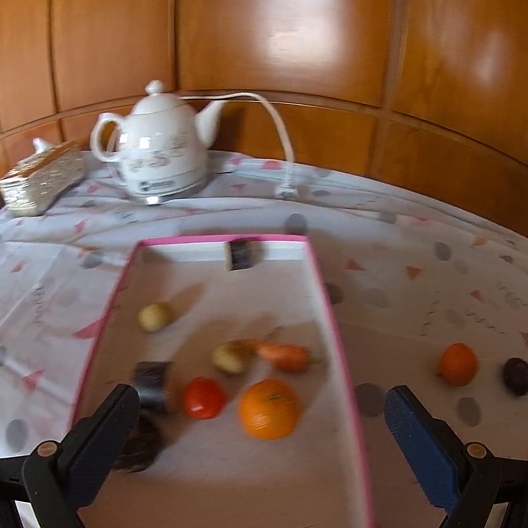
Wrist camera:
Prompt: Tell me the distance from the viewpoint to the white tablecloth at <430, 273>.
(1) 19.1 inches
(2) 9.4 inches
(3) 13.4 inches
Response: (3)

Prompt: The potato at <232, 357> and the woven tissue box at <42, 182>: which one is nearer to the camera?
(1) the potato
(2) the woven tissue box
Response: (1)

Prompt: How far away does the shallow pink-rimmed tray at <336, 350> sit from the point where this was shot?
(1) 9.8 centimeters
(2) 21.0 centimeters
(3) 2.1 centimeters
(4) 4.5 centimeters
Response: (2)

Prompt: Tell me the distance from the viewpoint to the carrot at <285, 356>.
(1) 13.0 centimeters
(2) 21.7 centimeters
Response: (2)

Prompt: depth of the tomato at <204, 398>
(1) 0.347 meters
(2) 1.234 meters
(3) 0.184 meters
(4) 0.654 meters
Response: (3)

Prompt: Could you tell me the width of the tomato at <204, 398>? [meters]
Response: 0.029 meters

